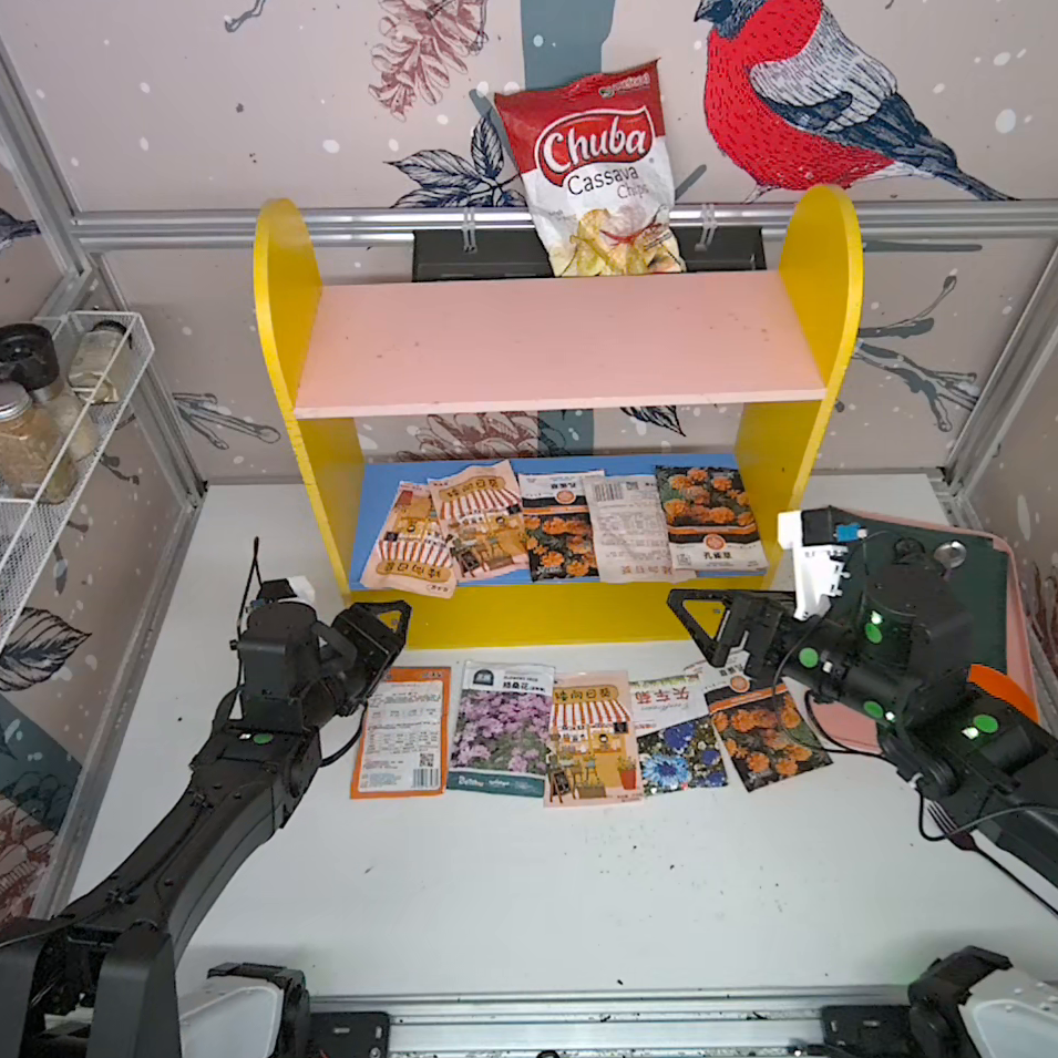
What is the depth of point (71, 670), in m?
0.981
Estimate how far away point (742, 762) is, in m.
0.933
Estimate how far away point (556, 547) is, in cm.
95.7
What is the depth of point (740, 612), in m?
0.633
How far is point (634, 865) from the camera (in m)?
0.868
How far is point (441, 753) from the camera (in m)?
0.949
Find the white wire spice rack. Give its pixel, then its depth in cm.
(2, 499), 78.6 cm
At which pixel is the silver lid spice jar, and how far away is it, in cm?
(21, 444), 72.5 cm
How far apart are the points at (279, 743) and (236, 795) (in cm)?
7.2
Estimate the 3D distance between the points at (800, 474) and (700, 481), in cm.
21.4
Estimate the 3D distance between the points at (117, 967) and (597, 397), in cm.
55.1
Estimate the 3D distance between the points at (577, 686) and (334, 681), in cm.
36.4
